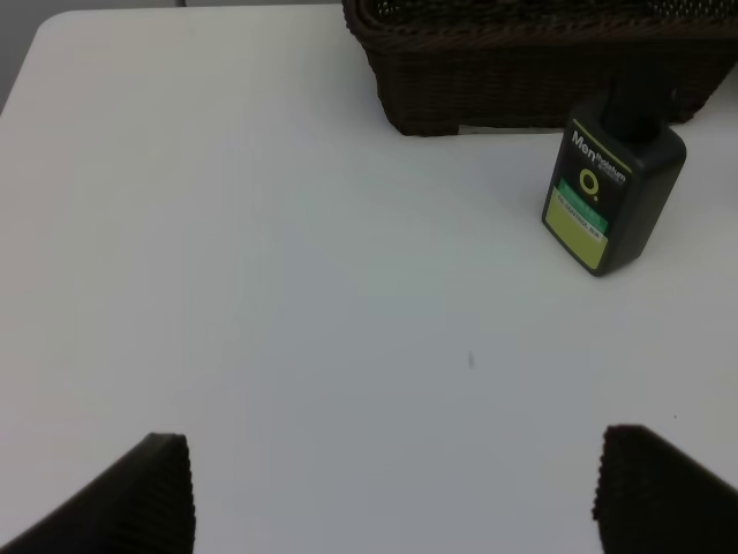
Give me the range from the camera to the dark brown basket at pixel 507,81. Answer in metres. Approximately 0.475 m.
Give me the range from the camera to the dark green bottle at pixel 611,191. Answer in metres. Approximately 0.383 m.
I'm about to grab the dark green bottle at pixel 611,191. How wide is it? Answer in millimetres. Approximately 65 mm.
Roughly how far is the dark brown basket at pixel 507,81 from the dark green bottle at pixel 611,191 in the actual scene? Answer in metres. Approximately 0.132 m.
